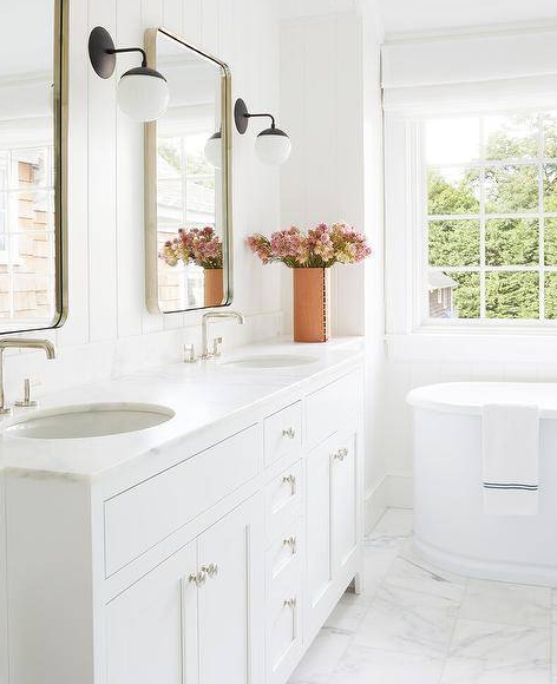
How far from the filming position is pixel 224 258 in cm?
303

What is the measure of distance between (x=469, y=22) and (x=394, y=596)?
2645 millimetres

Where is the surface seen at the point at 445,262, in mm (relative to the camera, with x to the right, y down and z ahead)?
(880, -421, 4224)

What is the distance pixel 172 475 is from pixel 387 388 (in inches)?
106

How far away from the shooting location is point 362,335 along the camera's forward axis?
11.9 ft

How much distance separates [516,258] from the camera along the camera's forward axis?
4123mm

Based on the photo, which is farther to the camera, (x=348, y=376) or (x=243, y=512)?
(x=348, y=376)

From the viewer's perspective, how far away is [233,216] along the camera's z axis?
314cm

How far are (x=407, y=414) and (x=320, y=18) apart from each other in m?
1.97

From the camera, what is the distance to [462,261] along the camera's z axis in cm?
420

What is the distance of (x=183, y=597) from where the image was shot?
1.59 m

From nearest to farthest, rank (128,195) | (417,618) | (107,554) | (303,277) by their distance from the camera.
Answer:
1. (107,554)
2. (128,195)
3. (417,618)
4. (303,277)

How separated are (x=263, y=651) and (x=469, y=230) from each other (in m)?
2.73

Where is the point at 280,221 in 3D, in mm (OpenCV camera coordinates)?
(8, -567, 3734)

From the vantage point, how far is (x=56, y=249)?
6.70 ft

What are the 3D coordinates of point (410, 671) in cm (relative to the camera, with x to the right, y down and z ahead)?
(40, 100, 248)

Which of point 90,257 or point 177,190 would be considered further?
point 177,190

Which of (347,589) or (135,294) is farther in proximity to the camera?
(347,589)

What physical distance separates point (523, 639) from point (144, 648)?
1694mm

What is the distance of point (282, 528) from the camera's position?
2195 mm

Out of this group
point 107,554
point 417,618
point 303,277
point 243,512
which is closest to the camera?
point 107,554

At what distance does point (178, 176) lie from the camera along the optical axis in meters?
2.64

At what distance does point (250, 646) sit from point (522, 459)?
1.54 m
